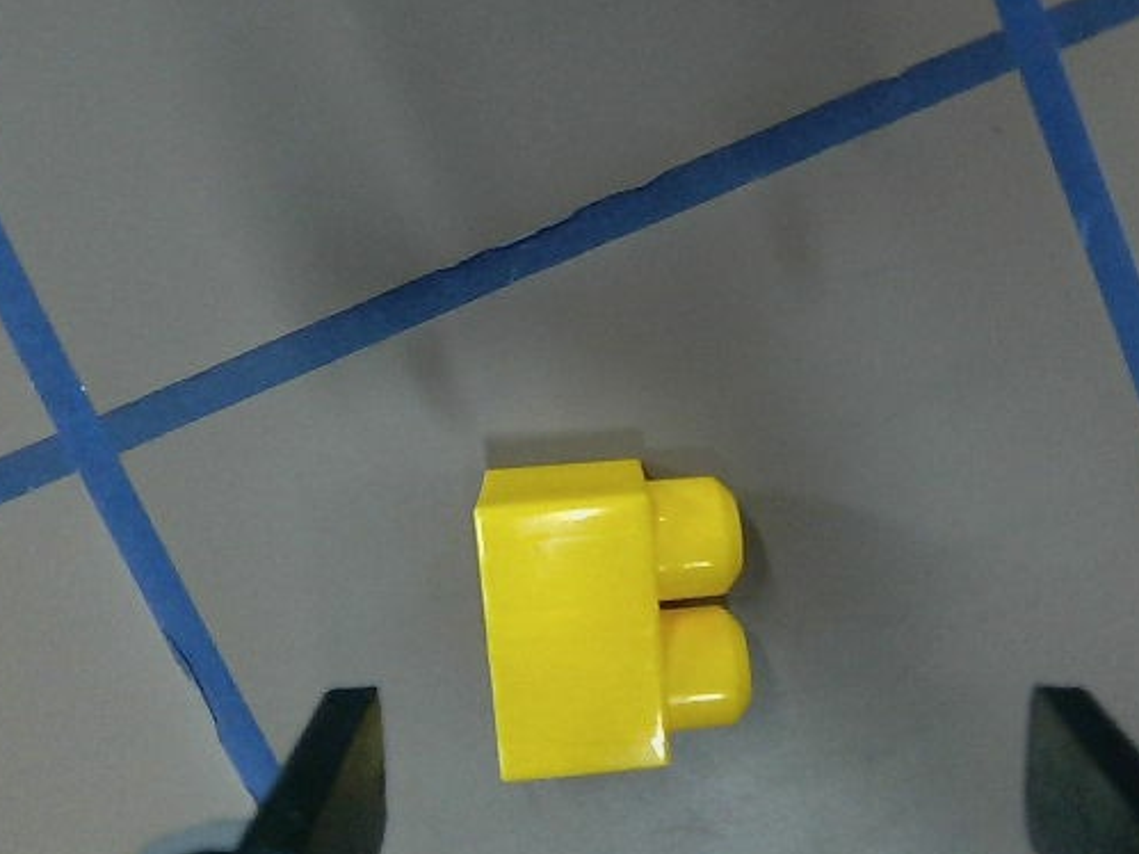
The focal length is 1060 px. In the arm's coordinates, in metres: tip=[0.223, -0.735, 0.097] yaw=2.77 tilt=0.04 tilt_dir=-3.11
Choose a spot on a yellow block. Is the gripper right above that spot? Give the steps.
Yellow block: pixel (580, 622)
Where the gripper would land: (679, 565)
Error right in the picture ≈ -0.022 m
Error up in the picture ≈ -0.011 m
Picture right, in the arm's axes = (cos(yaw), sin(yaw)) = (cos(2.77), sin(2.77)) = (-0.932, 0.363)
Picture up, in the arm's axes = (-sin(yaw), cos(yaw)) = (-0.363, -0.932)
Move = error right · picture right + error up · picture up = -0.022 · (-0.932, 0.363) + (-0.011) · (-0.363, -0.932) = (0.024, 0.002) m
New position = tip + move = (0.223, -0.735) + (0.024, 0.002) = (0.247, -0.733) m
Distance to move = √(0.024² + 0.002²) = 0.024 m
Lined up (within 0.02 m)? 0.024 ≥ 0.02, so no
